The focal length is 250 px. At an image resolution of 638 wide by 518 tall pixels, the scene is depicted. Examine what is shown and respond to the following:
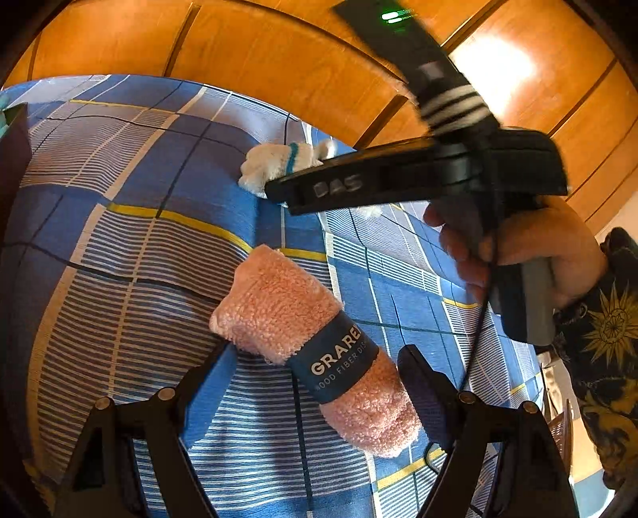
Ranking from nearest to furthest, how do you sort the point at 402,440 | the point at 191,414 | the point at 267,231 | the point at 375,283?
the point at 191,414, the point at 402,440, the point at 267,231, the point at 375,283

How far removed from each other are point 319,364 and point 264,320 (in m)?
0.030

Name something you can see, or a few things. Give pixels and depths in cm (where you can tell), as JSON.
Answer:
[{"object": "blue checked bedsheet", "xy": [119, 238], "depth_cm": 10.1}, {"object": "black cable", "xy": [476, 342]}, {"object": "rolled pink cloth", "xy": [278, 299], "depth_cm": 10.5}, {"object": "patterned dark sleeve", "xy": [610, 330]}]

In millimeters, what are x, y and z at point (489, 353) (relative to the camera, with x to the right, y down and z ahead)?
(222, 97, 248)

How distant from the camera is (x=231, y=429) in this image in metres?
0.089

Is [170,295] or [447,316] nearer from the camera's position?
[170,295]

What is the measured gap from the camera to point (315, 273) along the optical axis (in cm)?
16.9

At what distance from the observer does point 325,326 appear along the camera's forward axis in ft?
0.345

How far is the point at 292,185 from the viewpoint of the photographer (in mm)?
107

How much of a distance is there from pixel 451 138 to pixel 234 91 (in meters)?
0.338

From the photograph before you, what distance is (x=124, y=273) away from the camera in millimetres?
96

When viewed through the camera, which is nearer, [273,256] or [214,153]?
[273,256]

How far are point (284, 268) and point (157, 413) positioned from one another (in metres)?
0.081

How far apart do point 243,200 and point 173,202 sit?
0.179ft

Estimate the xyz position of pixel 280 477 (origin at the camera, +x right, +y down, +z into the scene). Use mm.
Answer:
(-17, 93, 86)

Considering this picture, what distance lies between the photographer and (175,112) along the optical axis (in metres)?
0.187

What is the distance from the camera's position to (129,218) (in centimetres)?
11.0

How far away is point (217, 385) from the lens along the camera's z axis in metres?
0.084
